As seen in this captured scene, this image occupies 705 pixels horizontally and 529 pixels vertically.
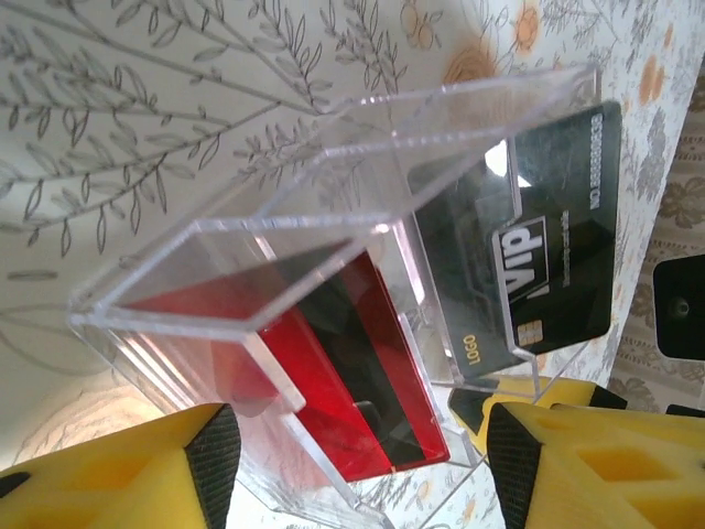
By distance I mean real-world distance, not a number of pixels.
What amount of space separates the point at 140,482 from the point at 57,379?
0.046 metres

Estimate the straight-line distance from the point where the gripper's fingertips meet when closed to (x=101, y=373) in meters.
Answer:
0.061

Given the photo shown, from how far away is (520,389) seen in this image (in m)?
0.160

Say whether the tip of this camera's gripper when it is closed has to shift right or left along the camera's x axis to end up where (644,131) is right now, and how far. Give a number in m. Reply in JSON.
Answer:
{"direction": "right", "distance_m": 0.266}

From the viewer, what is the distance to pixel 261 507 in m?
0.146

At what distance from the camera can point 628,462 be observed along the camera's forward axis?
0.068 m

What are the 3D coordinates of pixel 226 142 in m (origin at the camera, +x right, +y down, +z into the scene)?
(-0.032, -0.030, 0.105)

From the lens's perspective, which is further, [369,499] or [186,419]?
[369,499]

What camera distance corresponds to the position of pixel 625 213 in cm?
41.2

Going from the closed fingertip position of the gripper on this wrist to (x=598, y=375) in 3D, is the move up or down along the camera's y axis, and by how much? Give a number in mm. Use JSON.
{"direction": "down", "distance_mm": 96}

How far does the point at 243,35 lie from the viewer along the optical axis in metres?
0.102

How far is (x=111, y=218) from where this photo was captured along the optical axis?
9.1 centimetres

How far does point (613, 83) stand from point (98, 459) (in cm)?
35.6

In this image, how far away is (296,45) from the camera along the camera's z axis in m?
0.113

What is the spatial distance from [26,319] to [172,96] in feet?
0.180

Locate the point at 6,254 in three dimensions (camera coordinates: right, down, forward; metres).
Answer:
(-0.066, -0.002, 0.080)

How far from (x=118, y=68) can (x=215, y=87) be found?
0.021 metres

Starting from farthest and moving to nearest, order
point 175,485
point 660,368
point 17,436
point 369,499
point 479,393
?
point 660,368 → point 369,499 → point 479,393 → point 17,436 → point 175,485

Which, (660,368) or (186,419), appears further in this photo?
(660,368)

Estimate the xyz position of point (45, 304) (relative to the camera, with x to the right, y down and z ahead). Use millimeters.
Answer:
(-63, 8, 86)

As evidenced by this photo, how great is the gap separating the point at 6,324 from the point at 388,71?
0.123 meters

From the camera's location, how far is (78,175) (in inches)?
3.34

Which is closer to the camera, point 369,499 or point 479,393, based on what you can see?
point 479,393

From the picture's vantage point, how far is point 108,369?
98 millimetres

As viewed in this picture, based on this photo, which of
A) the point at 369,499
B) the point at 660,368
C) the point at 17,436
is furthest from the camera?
the point at 660,368

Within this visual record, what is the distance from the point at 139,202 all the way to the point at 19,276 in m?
0.027

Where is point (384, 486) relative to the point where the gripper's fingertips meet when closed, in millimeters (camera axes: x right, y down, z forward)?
(12, 71, 109)
